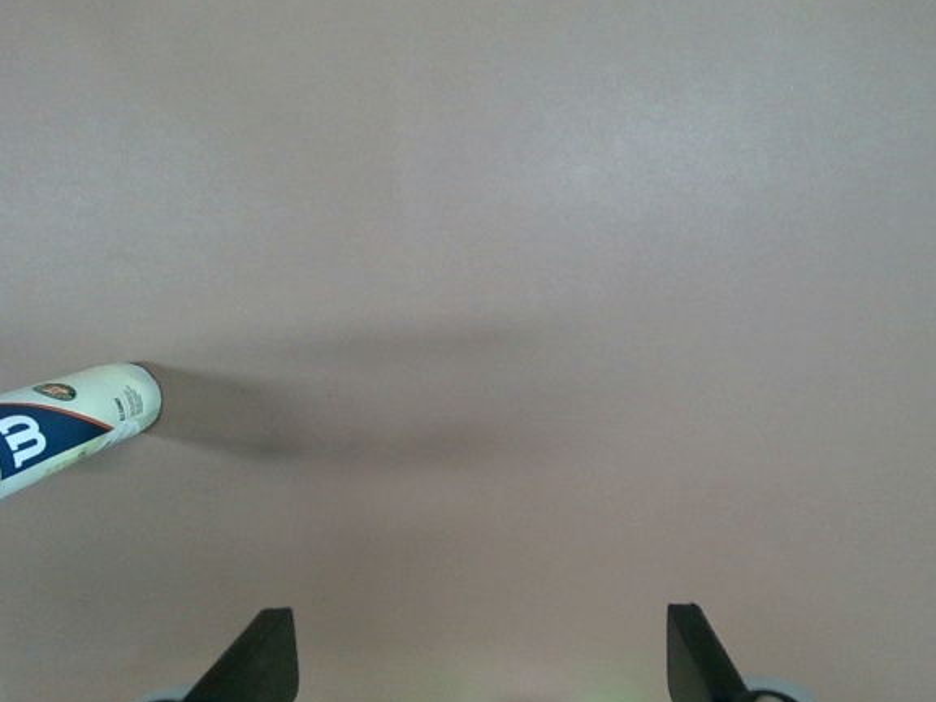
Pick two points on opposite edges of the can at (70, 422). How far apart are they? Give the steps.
Physical size ≈ 6.8 cm
Opposite edges: (50, 380), (86, 455)
Size in pixels = √((86 - 50)² + (455 - 380)²) = 83 px
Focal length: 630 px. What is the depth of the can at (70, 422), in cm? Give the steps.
Depth = focal length × physical size / size in pixels = 630 × 6.8 / 83 = 51.6 cm
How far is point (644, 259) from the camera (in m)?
0.587
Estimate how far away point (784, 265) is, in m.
0.584
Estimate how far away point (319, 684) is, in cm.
71.5
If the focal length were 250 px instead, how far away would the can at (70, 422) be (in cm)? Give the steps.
Depth = focal length × physical size / size in pixels = 250 × 6.8 / 83 = 20.5 cm
